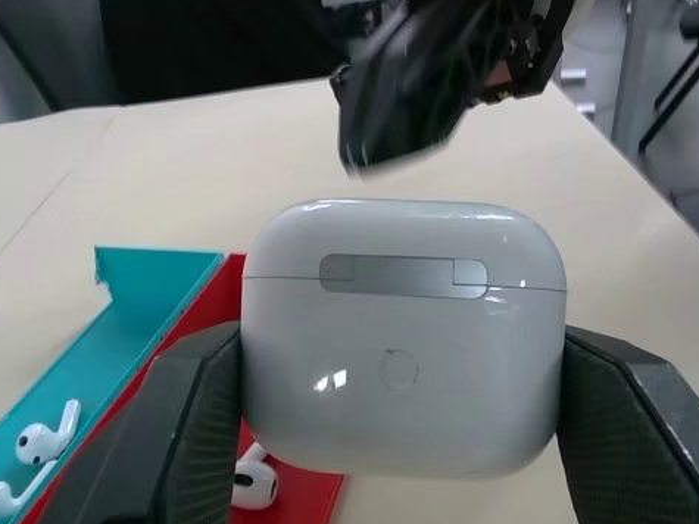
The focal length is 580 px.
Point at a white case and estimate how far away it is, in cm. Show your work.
Pixel: (402, 339)
Edges: (241, 332), (562, 344)
Size in the image = √((562 - 241)² + (344 - 332)²) = 321 px
Real size ≈ 5.2 cm
Depth = focal length · real size / size in the image = 580 · 5.2 / 321 = 9.4 cm
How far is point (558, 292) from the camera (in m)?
0.090
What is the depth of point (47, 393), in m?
0.286
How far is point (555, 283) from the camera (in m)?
0.089
